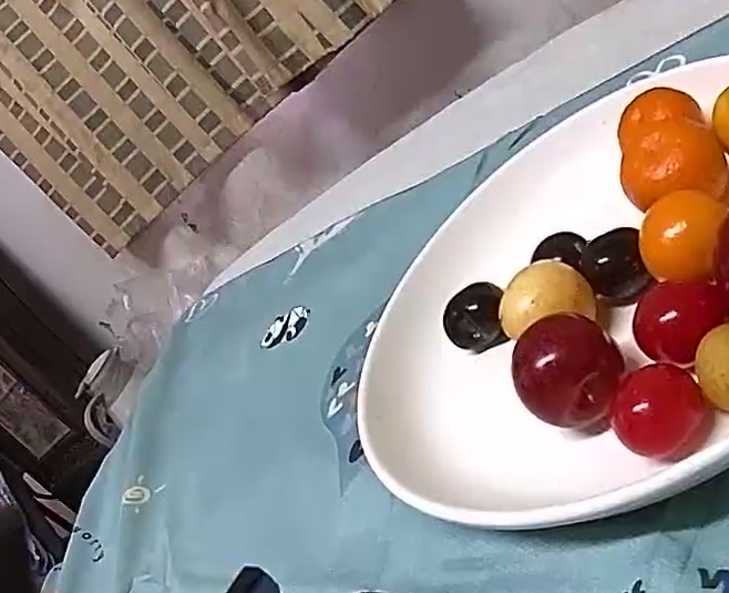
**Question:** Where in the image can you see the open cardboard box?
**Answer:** not visible

